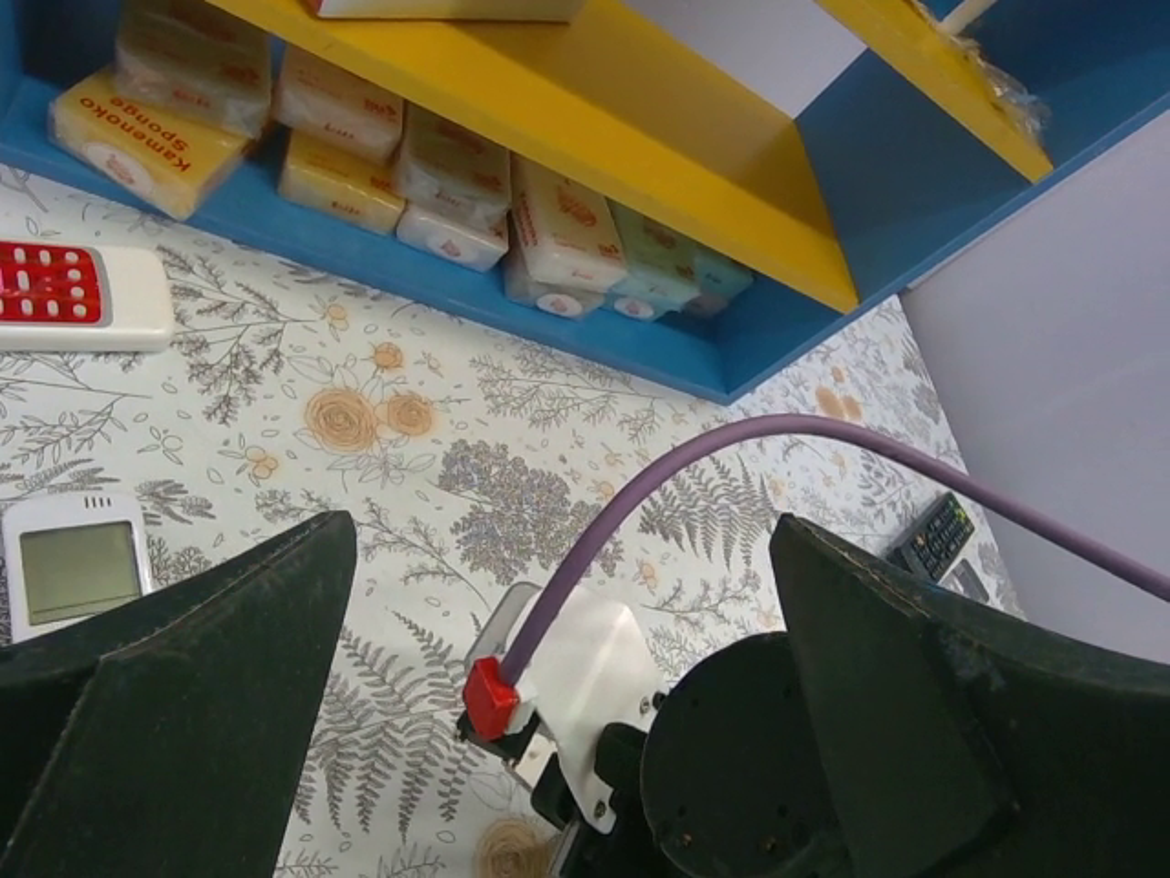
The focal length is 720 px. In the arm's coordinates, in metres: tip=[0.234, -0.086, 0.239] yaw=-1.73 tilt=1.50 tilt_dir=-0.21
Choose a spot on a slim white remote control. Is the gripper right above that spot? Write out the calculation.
Slim white remote control: at (92, 300)
Where the gripper would land: (261, 735)
Error right in the image ≈ -0.123 m
Error up in the image ≈ 0.167 m
Image right, in the arm's axes = (cos(yaw), sin(yaw)) = (cos(-1.73), sin(-1.73)) = (-0.159, -0.987)
Image up, in the arm's axes = (-sin(yaw), cos(yaw)) = (0.987, -0.159)
Move = error right × image right + error up × image up = -0.123 × (-0.159, -0.987) + 0.167 × (0.987, -0.159) = (0.184, 0.095) m
New position = tip + move = (0.234, -0.086) + (0.184, 0.095) = (0.418, 0.009) m
Distance to move = √(0.184² + 0.095²) = 0.207 m
Lined up (within 0.02 m)? 0.207 ≥ 0.02, so no
